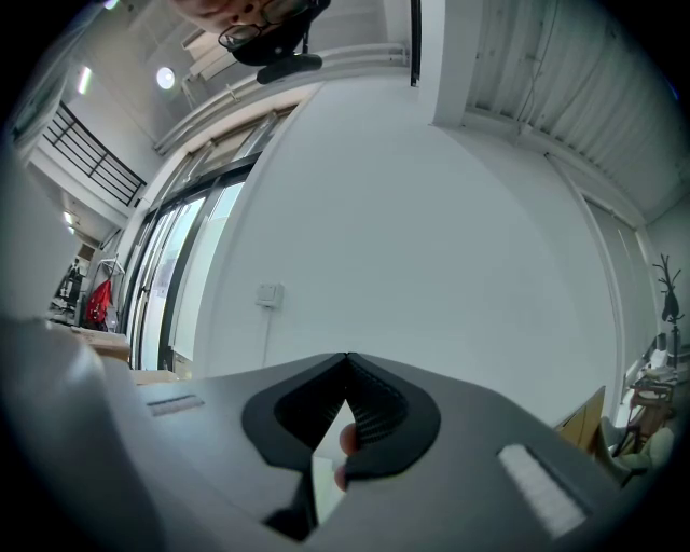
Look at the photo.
Determine the distance from the surface at (268, 353) to the surface at (335, 201). Roughly is fine.
About 63 cm apart.
The surface at (441, 281) or the surface at (230, 197): which one is nearer the camera?
That would be the surface at (441, 281).
Camera distance of the surface at (367, 242)? Roughly is fine.
Looks like 57 cm.
Depth order question: does the surface at (335, 201) come after the surface at (268, 353) going away from the camera?
yes
What depth would a depth sensor at the camera report for the surface at (251, 341)? Roughly is fine.
52 cm.
So how far is the surface at (367, 242) from the surface at (441, 281)? Roughly is fine.
Roughly 28 cm in a straight line.
Length of the straight line joining the surface at (230, 197) and the surface at (251, 341)? Roughly is fine.
They're about 159 cm apart.
